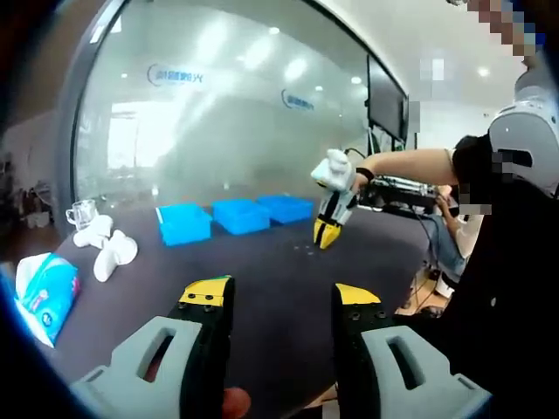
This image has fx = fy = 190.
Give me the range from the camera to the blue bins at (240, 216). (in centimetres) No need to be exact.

45 centimeters

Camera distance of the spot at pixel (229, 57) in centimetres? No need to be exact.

60 centimeters

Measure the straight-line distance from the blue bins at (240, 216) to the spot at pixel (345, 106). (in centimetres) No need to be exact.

112 centimeters

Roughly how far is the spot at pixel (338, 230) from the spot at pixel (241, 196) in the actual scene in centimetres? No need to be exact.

53 centimeters

